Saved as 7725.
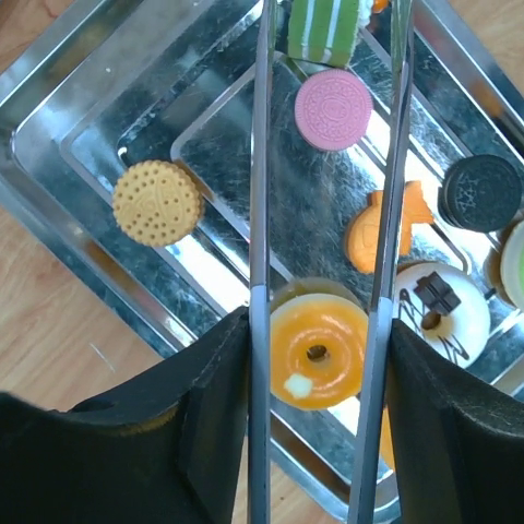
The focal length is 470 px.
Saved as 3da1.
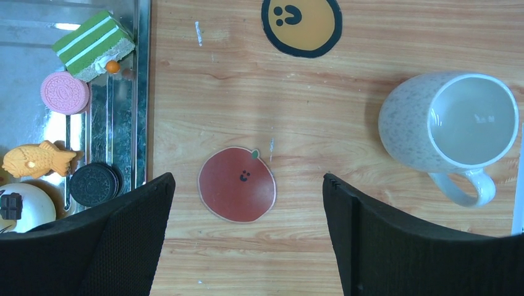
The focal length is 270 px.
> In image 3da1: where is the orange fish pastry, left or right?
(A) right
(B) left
(B)
